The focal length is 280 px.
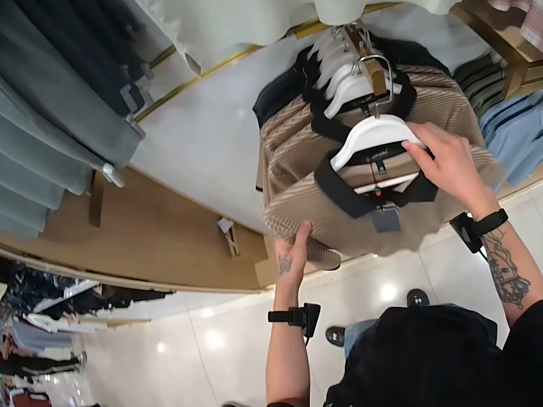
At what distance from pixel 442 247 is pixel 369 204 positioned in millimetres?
1097

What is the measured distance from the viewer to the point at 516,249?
0.28 m

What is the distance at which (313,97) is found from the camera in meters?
0.49

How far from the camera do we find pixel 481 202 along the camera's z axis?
1.043 ft

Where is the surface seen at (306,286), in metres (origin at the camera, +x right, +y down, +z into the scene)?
(0.183, 0.477, 1.541)

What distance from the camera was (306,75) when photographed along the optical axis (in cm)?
53.0

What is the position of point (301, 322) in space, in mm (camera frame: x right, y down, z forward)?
(46, 223, 489)

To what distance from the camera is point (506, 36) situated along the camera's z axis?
0.29 metres

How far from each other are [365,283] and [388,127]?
4.158ft

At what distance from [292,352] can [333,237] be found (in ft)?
0.90

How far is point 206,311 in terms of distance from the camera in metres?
1.76

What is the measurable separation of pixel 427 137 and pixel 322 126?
0.20 meters

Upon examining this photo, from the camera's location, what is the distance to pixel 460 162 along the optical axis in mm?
324

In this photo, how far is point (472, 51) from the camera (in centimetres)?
55.6

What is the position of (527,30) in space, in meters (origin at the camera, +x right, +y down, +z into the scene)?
(0.348, -0.267, 0.213)

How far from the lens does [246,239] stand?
4.900 feet

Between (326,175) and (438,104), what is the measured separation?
305 mm

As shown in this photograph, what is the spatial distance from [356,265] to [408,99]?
1.10m
